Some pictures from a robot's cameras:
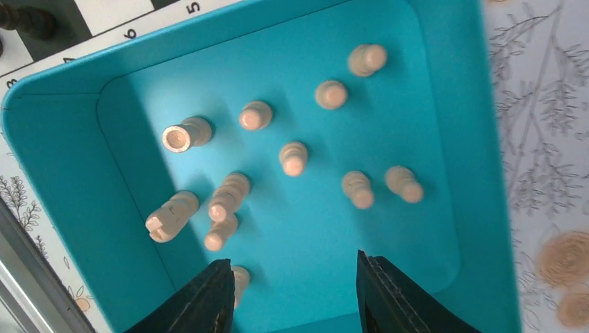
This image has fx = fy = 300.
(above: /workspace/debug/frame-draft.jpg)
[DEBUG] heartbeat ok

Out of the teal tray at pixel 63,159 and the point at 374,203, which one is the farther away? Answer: It's the point at 374,203.
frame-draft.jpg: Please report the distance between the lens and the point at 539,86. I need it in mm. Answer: It's 162 millimeters away.
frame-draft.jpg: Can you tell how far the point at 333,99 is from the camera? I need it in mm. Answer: I'd say 137 millimeters.
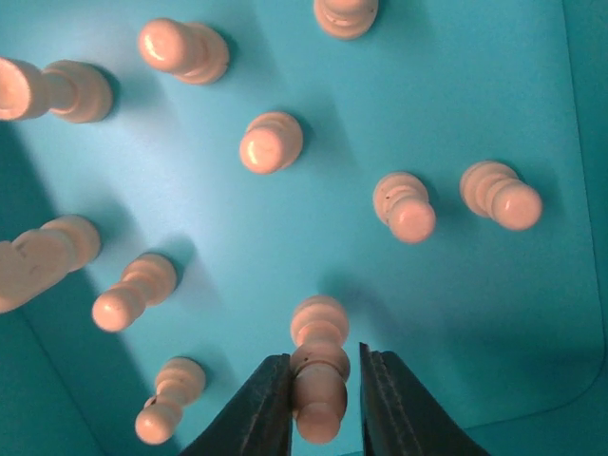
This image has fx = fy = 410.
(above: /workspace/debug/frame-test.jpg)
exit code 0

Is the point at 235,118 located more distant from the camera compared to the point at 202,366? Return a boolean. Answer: False
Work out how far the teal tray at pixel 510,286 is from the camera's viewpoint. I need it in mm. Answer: That's 125 millimeters.
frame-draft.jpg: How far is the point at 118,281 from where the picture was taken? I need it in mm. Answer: Roughly 149 millimeters.
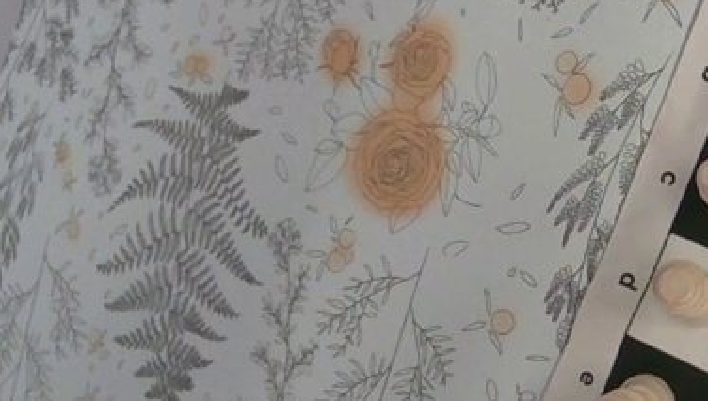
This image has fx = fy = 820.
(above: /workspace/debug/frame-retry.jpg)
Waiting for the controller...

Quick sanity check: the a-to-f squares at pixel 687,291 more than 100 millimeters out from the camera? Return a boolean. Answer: True
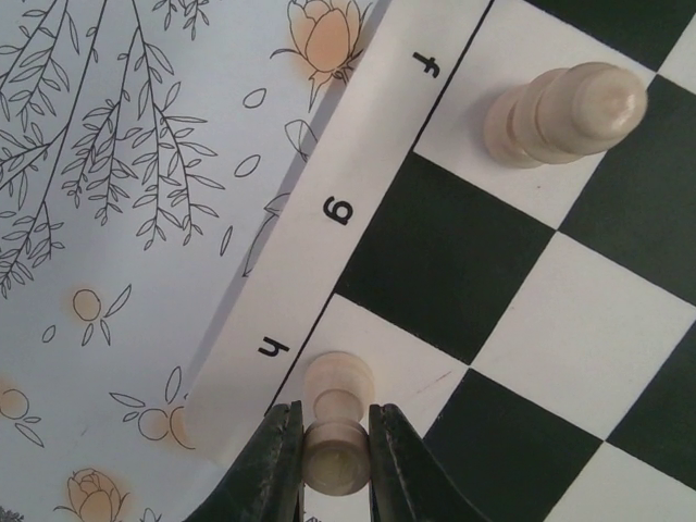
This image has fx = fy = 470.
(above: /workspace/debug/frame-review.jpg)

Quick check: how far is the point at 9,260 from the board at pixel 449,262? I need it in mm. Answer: roughly 113 millimeters
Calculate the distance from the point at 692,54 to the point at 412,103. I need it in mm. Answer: That's roughly 57 millimeters.
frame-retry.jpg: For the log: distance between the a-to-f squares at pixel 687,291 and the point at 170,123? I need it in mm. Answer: 264 millimeters
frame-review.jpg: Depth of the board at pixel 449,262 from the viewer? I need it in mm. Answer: The depth is 110 millimeters.
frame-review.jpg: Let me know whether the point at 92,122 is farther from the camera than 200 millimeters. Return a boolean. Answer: False
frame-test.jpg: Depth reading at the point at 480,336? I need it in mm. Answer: It's roughly 131 millimeters from the lens.
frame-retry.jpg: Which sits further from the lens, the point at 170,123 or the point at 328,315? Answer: The point at 170,123 is more distant.
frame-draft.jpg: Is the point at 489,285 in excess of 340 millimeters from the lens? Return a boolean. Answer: False
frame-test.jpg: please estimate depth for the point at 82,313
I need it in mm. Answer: I'd say 141 millimeters.
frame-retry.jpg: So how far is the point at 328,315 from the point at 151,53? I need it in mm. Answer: My estimate is 165 millimeters.
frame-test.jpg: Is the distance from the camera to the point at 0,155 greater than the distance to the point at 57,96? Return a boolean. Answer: True
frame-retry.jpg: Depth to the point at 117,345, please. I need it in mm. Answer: Looks like 402 millimeters.
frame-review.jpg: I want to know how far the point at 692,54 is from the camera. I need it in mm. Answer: It's 99 millimeters away.
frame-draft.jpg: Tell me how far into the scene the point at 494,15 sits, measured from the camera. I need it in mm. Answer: Maybe 153 millimeters.
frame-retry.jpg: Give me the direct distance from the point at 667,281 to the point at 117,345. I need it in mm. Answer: Close to 275 millimeters.
